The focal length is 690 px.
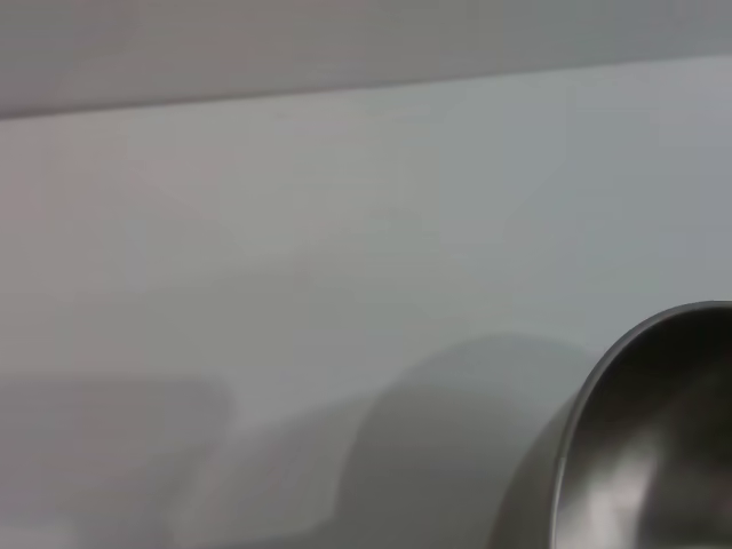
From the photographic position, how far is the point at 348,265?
1.223 ft

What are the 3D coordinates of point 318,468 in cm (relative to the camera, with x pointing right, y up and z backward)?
(-1.8, -8.5, -31.1)

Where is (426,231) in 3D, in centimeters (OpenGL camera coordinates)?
(3.8, 2.6, -39.3)

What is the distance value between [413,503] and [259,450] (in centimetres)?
7.2

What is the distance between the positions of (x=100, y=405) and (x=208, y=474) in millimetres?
57

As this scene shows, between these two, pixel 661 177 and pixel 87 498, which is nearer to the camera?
pixel 87 498

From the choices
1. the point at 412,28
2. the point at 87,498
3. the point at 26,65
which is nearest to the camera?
the point at 87,498

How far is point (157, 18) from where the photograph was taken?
0.35 meters

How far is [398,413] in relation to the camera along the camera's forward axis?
330 millimetres

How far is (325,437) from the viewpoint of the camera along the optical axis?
1.047 ft

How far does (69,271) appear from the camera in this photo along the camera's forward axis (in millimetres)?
337

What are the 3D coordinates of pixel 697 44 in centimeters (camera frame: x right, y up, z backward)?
(24.9, 17.2, -51.8)

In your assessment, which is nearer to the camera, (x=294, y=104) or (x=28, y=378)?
(x=28, y=378)

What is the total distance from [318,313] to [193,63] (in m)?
0.15

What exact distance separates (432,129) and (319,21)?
10.0 centimetres

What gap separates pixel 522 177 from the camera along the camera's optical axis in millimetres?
425

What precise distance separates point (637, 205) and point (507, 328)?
130 mm

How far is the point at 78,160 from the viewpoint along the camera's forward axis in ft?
1.22

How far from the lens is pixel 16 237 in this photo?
0.34m

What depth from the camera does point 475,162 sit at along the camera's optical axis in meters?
0.43

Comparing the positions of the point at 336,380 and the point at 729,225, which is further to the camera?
the point at 729,225

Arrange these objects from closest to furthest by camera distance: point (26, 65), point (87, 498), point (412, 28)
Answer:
point (87, 498) < point (26, 65) < point (412, 28)

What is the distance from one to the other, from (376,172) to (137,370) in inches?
7.06
